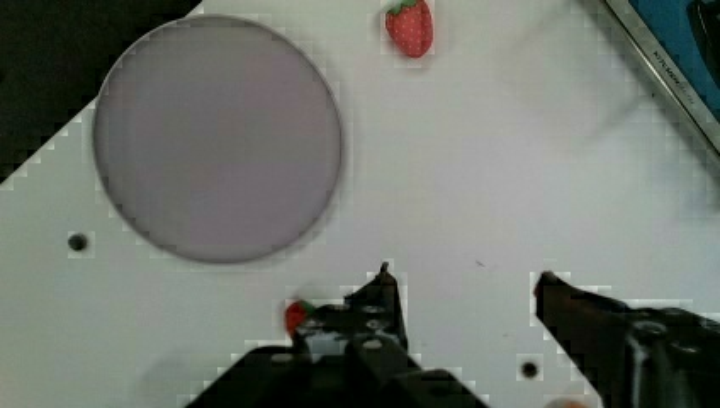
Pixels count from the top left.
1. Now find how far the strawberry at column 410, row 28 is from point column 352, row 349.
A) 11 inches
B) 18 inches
B
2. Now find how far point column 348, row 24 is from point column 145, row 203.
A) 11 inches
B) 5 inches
A
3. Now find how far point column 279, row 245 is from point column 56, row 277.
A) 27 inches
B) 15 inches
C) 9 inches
C
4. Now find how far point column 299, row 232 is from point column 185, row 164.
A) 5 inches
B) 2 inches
A
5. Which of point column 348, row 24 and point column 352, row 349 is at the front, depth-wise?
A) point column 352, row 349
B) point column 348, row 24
A
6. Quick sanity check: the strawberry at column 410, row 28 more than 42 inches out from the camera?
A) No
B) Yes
A
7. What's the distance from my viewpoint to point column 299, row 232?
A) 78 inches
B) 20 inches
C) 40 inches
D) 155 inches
B
